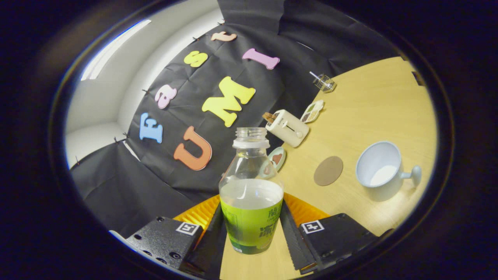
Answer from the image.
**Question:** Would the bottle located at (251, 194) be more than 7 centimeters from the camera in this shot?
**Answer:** Yes

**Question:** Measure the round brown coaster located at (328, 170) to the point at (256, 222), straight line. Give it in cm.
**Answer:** Around 30.7 centimeters

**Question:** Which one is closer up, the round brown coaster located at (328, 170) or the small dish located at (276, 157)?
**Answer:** The round brown coaster

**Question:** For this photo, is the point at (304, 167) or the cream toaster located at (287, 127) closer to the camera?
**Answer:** The point at (304, 167)

